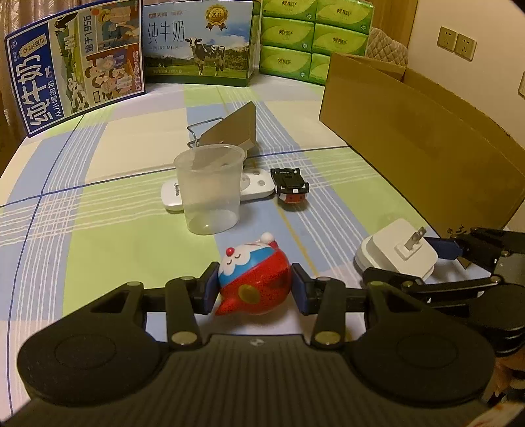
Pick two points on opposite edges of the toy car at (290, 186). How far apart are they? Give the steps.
Physical size ≈ 3.4 cm
Edges: (275, 186), (309, 186)
Size in the image = 309 - 275 = 34 px
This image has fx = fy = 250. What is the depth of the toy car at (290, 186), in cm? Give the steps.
Distance from the camera = focal length * physical size / size in the image = 250 * 3.4 / 34 = 25.0 cm
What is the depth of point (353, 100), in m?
0.308
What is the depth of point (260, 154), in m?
0.309
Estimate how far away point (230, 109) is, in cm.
39.9
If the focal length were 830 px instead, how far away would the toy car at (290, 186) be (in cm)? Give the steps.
Distance from the camera = focal length * physical size / size in the image = 830 * 3.4 / 34 = 83.0 cm
